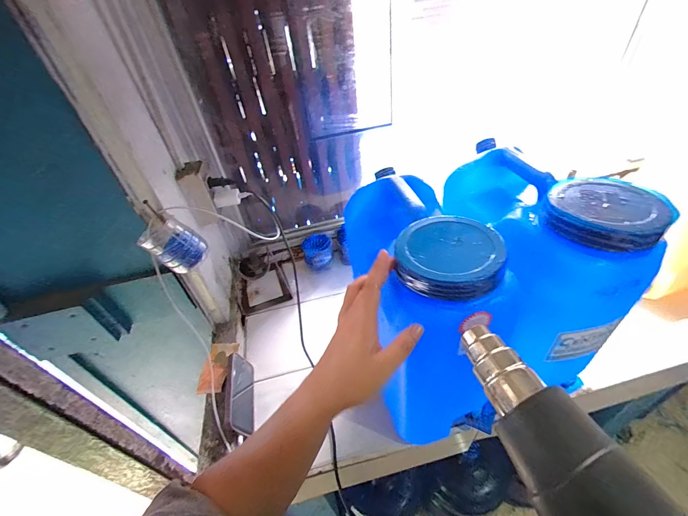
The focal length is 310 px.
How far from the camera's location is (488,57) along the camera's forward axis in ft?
2.47

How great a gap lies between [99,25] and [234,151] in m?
0.44

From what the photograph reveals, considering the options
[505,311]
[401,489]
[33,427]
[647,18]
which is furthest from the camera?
[401,489]

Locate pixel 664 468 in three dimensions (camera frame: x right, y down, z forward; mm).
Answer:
(1173, 772, 1145)

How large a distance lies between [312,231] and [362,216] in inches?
18.82

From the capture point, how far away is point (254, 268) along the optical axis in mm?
939

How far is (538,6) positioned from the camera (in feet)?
2.28

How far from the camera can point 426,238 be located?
0.37 meters

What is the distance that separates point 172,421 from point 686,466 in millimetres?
1831

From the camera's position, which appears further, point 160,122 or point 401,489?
point 401,489

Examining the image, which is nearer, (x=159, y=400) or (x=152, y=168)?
(x=152, y=168)

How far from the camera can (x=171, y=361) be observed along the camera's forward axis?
828 millimetres

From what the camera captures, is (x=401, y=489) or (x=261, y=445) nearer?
(x=261, y=445)

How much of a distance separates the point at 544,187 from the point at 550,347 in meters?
0.23

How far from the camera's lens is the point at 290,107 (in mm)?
868

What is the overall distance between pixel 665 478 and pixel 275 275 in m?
1.56

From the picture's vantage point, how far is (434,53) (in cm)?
74.4

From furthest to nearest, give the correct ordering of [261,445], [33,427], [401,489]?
[401,489] > [261,445] > [33,427]

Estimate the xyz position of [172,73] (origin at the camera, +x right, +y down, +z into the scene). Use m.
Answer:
(-0.361, -0.389, 0.660)

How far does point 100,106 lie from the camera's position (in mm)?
446

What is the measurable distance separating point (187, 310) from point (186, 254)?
199mm

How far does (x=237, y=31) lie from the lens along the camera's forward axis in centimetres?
77.0

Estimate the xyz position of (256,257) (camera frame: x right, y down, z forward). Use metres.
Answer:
(-0.267, -0.002, 0.956)
